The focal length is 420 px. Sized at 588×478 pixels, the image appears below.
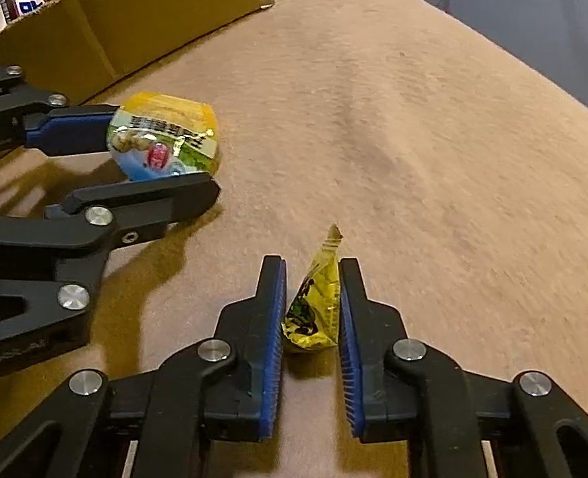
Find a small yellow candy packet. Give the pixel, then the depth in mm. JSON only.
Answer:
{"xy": [311, 298], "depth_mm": 115}

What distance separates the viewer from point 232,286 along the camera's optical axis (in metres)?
0.139

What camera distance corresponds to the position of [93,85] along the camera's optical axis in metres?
0.181

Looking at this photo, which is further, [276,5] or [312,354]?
[276,5]

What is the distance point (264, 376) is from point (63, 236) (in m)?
0.062

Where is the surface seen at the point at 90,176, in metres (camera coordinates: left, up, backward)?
(0.090, 0.024, -0.166)

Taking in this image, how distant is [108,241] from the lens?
106 millimetres

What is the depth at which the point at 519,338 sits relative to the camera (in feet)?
0.390

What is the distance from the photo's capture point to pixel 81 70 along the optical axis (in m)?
0.169

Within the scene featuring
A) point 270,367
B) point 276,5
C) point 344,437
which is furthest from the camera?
point 276,5

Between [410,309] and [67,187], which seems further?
[67,187]

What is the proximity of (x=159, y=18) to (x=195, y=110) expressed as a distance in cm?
6.6

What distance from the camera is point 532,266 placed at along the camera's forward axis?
0.420 ft

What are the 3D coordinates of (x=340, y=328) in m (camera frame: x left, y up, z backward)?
(-0.012, -0.023, -0.106)

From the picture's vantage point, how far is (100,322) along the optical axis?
13.8 cm

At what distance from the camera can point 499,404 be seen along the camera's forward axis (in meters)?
0.071

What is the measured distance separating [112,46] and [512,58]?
0.196 meters

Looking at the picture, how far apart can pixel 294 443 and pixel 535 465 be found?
3.00 inches
